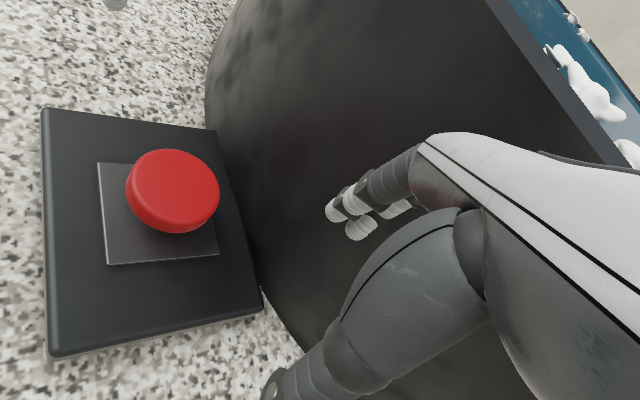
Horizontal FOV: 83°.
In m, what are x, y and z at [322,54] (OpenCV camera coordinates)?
(0.002, -0.105, 0.262)

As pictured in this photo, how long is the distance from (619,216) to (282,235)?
0.278 metres

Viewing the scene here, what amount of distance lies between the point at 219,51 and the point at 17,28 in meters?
0.188

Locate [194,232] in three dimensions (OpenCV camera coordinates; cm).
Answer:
(-11.0, 2.8, 31.7)

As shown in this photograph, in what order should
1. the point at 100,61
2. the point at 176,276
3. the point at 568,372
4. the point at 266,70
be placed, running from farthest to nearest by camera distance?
1. the point at 100,61
2. the point at 266,70
3. the point at 176,276
4. the point at 568,372

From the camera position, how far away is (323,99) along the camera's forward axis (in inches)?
10.40

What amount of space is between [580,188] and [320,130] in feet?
0.710

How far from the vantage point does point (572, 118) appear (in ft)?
0.535

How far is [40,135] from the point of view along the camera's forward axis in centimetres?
29.0

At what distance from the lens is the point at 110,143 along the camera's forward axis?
1.028 feet

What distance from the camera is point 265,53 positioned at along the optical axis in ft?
1.049

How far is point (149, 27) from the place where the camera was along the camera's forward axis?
0.439 m

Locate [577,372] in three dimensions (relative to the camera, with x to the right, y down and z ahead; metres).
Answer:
(0.038, 0.026, 0.054)

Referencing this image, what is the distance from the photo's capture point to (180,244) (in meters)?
0.304

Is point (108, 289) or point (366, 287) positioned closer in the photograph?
point (366, 287)

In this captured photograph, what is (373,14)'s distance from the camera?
227 millimetres

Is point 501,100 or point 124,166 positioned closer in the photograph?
point 501,100

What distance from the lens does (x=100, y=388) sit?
25.2cm

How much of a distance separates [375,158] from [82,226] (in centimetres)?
22.1

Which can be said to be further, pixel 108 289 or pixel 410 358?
pixel 108 289

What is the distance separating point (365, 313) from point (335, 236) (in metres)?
0.190

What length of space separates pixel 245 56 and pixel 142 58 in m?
0.143

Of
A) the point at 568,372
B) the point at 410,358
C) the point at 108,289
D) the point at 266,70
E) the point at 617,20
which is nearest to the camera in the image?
the point at 568,372
